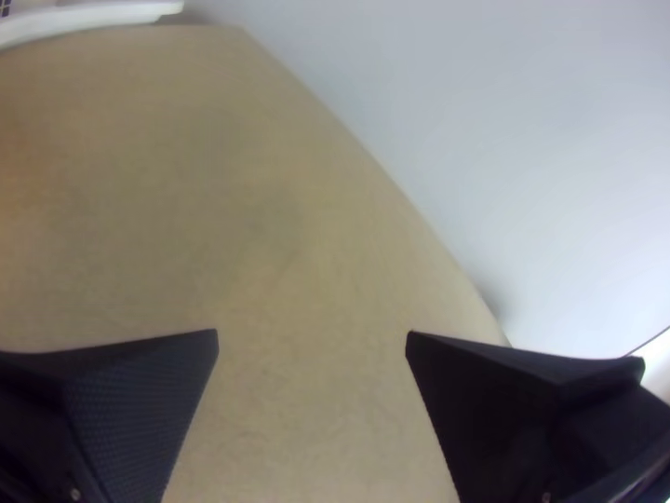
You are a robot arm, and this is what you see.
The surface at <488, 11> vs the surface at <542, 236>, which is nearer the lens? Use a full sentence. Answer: The surface at <488, 11> and the surface at <542, 236> differ in depth, and the closer of them is the surface at <488, 11>.
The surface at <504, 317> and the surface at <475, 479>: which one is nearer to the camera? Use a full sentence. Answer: Comparing the surface at <504, 317> and the surface at <475, 479>, the smaller distance from the camera belongs to the surface at <475, 479>.
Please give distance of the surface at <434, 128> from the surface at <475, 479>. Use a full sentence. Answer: The surface at <434, 128> and the surface at <475, 479> sit about 648 millimeters from each other.
